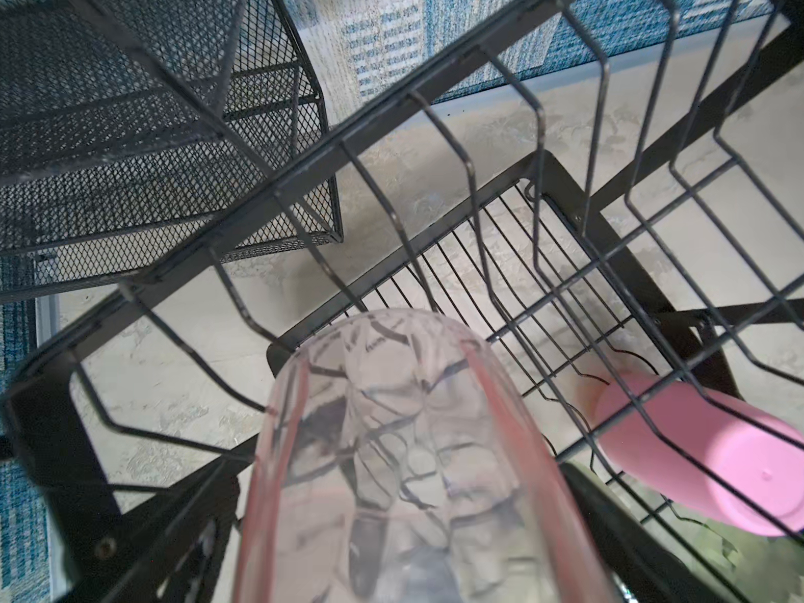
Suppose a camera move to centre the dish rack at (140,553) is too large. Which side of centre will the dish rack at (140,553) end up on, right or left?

right

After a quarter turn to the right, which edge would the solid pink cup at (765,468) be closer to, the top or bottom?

bottom

